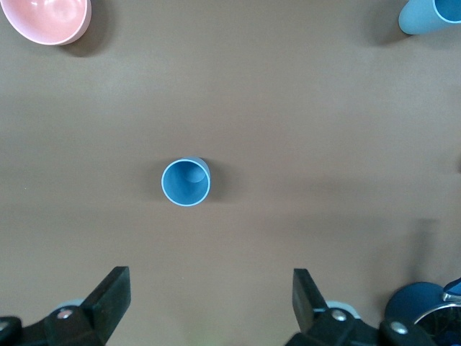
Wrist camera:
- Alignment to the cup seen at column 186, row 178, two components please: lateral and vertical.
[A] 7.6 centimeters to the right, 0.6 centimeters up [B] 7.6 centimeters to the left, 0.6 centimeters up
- B
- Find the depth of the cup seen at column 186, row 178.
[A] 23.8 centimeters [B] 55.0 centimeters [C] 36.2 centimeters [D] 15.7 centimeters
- B
